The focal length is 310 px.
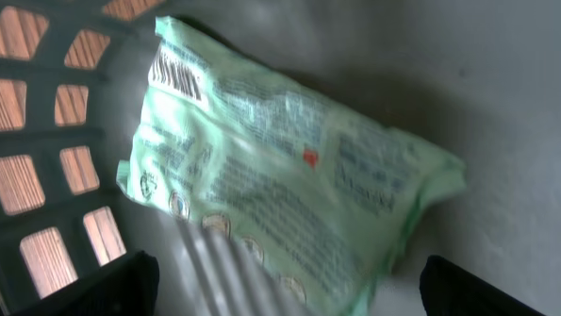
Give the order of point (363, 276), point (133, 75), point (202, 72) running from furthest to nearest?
point (133, 75), point (202, 72), point (363, 276)

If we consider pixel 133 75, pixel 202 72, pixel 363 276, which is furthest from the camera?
pixel 133 75

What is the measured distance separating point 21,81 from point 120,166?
0.156ft

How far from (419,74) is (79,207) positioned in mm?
146

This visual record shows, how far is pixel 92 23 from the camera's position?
11.2 centimetres

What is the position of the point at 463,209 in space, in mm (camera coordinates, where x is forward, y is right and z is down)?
(111, 68, 19)

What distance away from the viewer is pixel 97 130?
0.460ft

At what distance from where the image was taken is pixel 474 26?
0.326 ft

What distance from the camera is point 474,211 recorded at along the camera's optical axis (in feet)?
0.359

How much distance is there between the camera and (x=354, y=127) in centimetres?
9.0

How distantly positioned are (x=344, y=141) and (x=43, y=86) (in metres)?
0.114

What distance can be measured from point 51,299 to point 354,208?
0.077 meters

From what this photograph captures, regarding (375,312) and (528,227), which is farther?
(375,312)

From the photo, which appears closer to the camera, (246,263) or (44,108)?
(44,108)

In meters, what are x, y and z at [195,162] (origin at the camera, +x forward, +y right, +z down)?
(0.117, -0.032, 0.002)

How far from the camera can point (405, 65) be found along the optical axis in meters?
0.108

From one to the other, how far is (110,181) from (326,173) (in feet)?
0.347

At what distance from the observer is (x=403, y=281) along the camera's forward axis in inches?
4.83

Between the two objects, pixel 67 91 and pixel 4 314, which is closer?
pixel 4 314

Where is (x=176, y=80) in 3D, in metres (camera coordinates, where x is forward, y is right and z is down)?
(0.117, -0.039, -0.029)

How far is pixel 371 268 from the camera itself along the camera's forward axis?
90 mm

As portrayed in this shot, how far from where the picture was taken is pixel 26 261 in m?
0.111

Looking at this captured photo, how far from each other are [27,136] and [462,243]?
0.169 metres
